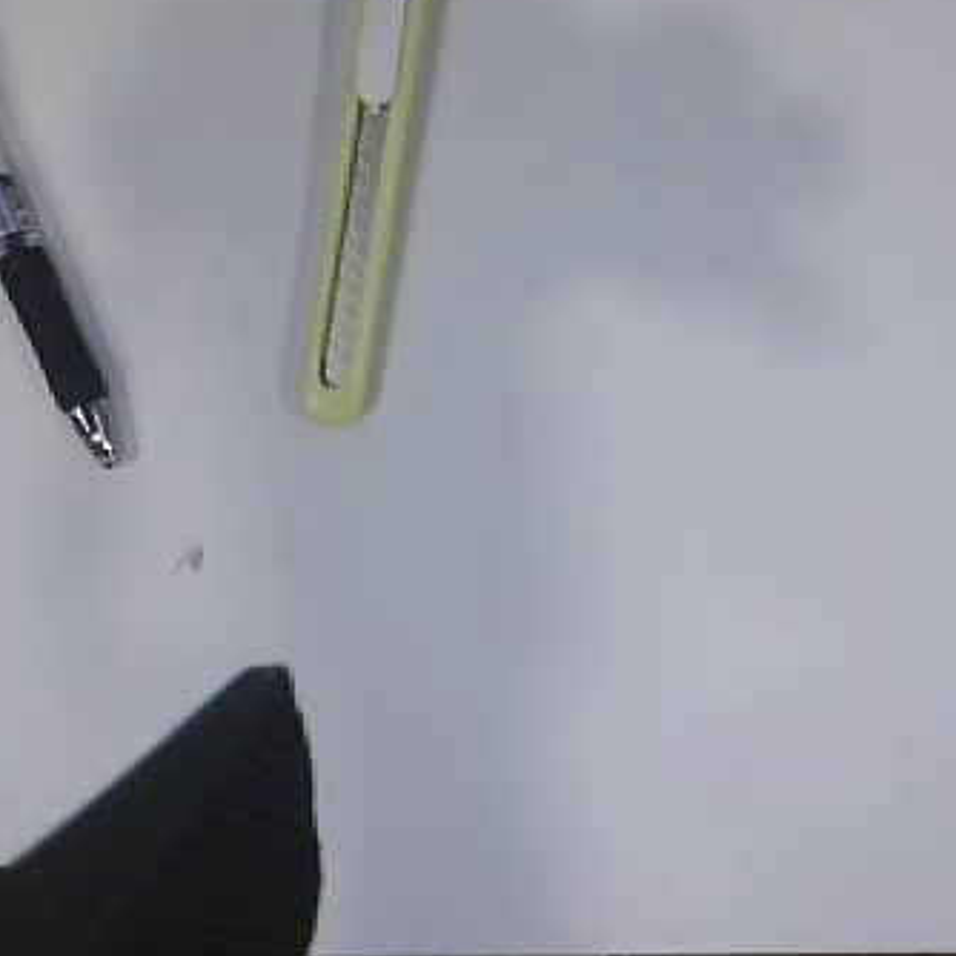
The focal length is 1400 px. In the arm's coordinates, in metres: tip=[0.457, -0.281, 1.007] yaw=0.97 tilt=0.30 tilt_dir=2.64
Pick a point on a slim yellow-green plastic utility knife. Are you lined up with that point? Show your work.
Slim yellow-green plastic utility knife: pixel (384, 87)
Where the gripper would land: (664, 396)
Offset right in the image: about -0.064 m
Offset up in the image: about 0.072 m
Image right, in the arm's axes = (cos(yaw), sin(yaw)) = (cos(0.97), sin(0.97)) = (0.565, 0.825)
Image up, in the arm's axes = (-sin(yaw), cos(yaw)) = (-0.825, 0.565)
Move = offset right * image right + offset up * image up = -0.064 * (0.565, 0.825) + 0.072 * (-0.825, 0.565) = (-0.096, -0.012) m
New position = tip + move = (0.457, -0.281) + (-0.096, -0.012) = (0.361, -0.293) m
Length of the move = sqrt((-0.096)^2 + (-0.012)^2) = 0.097 m
Lined up (within 0.02 m)? 0.097 >= 0.02, so no
